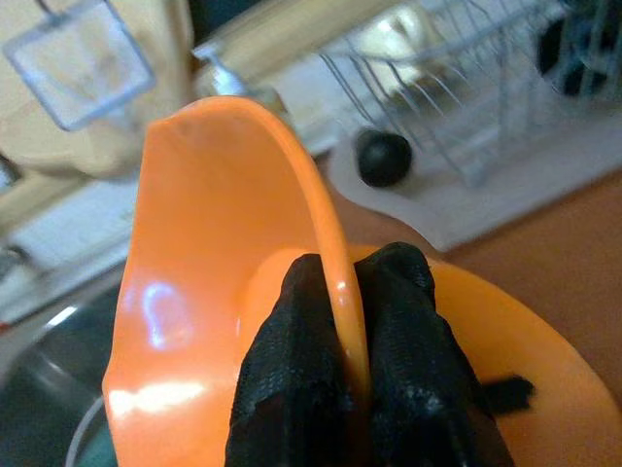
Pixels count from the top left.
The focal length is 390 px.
The difference in camera distance, the spot at (176, 305) minus the spot at (351, 262), is 14 centimeters.
The difference in camera distance, the spot at (164, 56) minus the spot at (208, 341), is 27 centimeters.
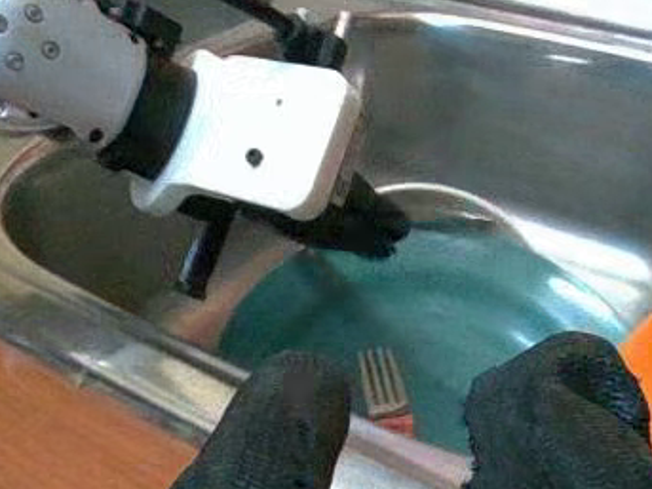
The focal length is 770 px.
The difference in camera distance, the spot at (331, 234) minus the spot at (38, 368), is 8 centimeters.
The difference in camera distance, the spot at (268, 318) minus the spot at (158, 417), is 20 centimeters.
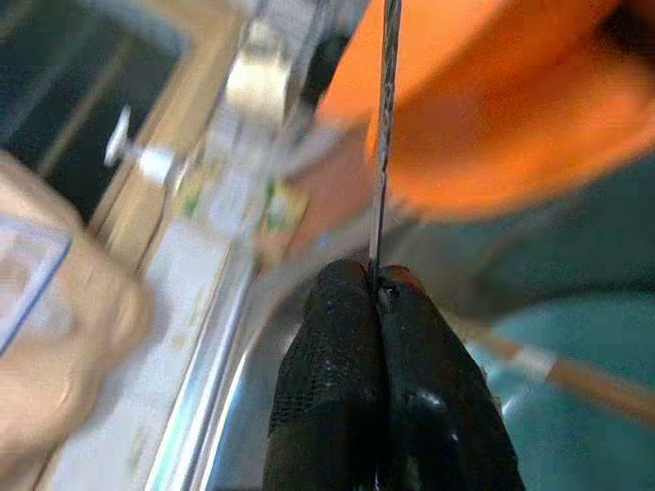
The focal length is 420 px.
The difference in camera distance, the spot at (234, 383) minus the spot at (568, 438), is 13 centimeters.
